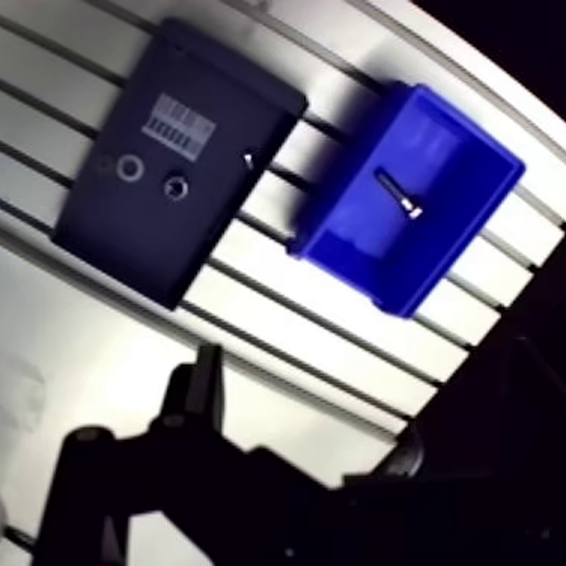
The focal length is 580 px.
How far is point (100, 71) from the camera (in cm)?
43.4
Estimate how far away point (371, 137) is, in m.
0.404
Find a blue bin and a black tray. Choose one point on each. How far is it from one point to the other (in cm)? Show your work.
Blue bin: at (351, 249), depth ≈ 48.4 cm
Black tray: at (149, 249), depth ≈ 49.2 cm
Gap across the image ≈ 17.2 cm
Depth gap = 49.2 - 48.4 = 0.8 cm
Distance = sqrt(gap across the image^2 + depth gap^2) = sqrt(17.2^2 + 0.8^2) = 17.2 cm
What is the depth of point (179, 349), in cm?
52.8
